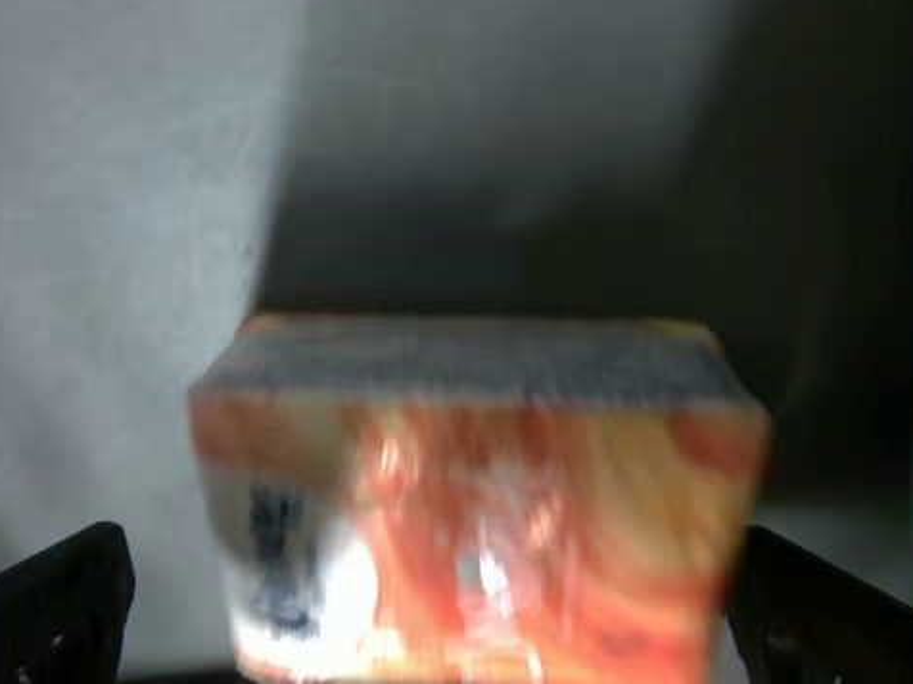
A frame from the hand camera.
### Is the orange wrapper less than 1.2 cm from where the fingers end? Reply YES or NO.
NO

